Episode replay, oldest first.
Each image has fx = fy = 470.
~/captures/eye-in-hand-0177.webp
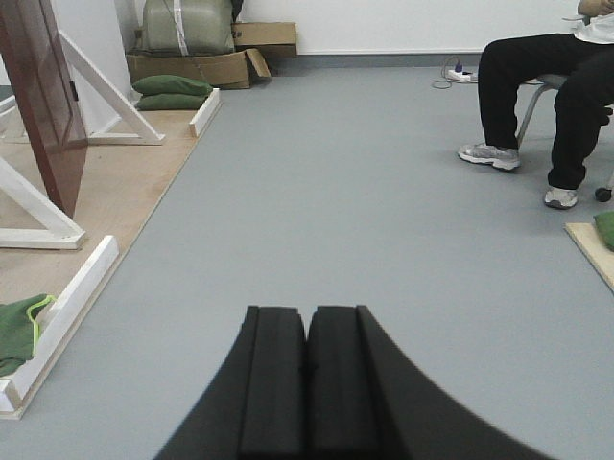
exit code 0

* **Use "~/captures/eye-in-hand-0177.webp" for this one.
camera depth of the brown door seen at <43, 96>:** 1.8 m
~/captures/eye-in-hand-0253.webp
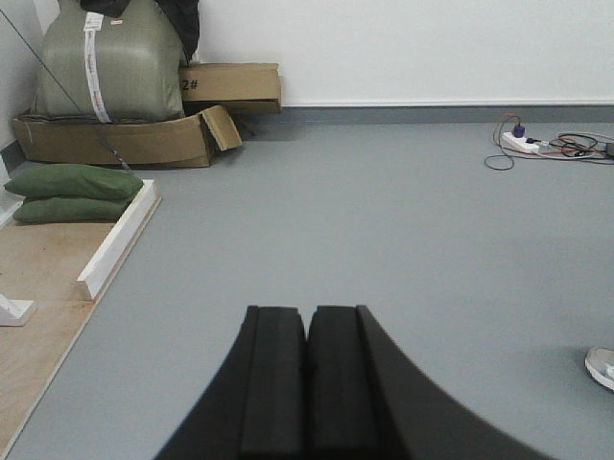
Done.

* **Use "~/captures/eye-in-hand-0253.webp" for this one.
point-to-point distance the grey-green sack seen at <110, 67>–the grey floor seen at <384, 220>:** 1.3 m
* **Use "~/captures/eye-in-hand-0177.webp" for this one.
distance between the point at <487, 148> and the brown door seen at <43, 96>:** 1.9 m
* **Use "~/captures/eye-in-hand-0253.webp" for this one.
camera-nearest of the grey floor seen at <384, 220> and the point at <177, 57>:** The grey floor seen at <384, 220>
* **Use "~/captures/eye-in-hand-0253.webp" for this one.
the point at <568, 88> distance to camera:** 2.6 m
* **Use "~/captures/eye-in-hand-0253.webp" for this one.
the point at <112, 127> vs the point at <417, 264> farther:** The point at <112, 127>
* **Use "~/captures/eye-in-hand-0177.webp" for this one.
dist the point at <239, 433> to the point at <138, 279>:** 1.6 m
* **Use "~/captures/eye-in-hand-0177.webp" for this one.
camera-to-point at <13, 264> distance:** 1.6 m
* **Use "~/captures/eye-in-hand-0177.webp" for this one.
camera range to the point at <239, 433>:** 0.1 m
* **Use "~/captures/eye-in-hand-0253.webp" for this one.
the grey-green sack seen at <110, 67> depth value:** 2.1 m
